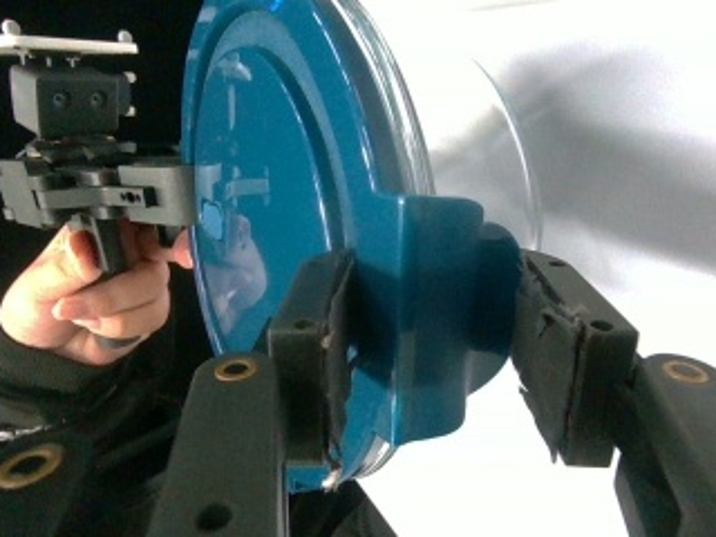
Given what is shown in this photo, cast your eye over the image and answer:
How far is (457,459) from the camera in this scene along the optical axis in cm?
21.0

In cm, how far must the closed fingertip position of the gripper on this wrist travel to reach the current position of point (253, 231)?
8.7

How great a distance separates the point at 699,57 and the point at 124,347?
12.56 inches

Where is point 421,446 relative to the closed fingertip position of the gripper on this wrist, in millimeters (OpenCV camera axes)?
(16, 76, 117)

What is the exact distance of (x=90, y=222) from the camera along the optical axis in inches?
9.13

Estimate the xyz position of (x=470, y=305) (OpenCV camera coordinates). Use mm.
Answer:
(23, 7, 96)

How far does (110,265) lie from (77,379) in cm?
12.2

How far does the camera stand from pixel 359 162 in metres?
0.098

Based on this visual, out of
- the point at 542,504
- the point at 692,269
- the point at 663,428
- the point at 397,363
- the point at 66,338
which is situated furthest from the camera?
the point at 66,338

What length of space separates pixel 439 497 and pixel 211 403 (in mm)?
183

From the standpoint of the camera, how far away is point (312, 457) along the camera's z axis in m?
0.077

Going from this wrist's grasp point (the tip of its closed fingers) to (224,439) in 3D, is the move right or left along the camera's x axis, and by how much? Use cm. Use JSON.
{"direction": "left", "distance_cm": 3.0}

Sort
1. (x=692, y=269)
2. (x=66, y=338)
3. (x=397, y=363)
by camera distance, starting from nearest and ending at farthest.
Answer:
(x=397, y=363), (x=692, y=269), (x=66, y=338)

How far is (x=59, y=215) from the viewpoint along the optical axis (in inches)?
8.41

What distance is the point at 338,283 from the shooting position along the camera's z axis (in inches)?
3.51

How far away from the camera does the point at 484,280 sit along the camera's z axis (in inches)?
3.95

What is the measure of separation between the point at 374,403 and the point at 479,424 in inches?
4.69

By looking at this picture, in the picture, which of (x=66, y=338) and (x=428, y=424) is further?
(x=66, y=338)

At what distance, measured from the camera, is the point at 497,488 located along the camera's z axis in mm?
192

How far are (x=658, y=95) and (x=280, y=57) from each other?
12.4cm

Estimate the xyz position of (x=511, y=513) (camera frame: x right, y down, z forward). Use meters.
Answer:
(0.060, 0.096, 0.185)

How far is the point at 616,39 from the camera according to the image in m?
0.172

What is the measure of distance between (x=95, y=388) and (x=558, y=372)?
1.119 ft

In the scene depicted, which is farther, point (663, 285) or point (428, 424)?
point (663, 285)

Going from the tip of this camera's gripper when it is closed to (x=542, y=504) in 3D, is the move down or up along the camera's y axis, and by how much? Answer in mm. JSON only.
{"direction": "down", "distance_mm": 79}

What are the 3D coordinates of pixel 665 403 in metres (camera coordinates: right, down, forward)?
(0.040, 0.017, 0.060)

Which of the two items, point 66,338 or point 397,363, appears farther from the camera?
point 66,338
